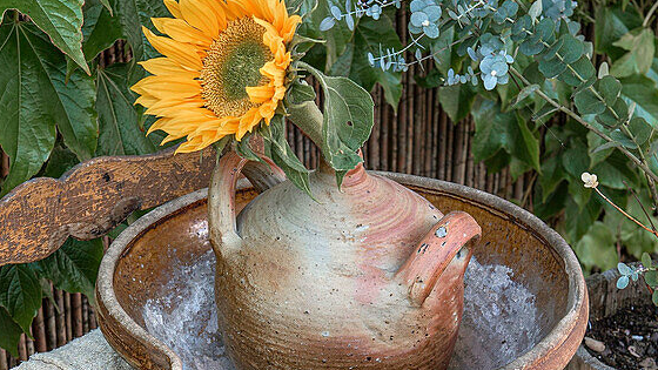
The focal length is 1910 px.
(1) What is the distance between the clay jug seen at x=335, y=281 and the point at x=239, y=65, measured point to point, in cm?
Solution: about 18.5 cm
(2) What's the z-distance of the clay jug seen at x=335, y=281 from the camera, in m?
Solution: about 1.498 m
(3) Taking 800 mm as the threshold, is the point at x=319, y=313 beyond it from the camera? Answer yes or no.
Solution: yes
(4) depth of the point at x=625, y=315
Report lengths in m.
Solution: about 2.067 m
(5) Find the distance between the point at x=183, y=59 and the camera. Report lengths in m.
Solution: about 1.467 m
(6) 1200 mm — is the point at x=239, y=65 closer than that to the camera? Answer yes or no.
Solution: no
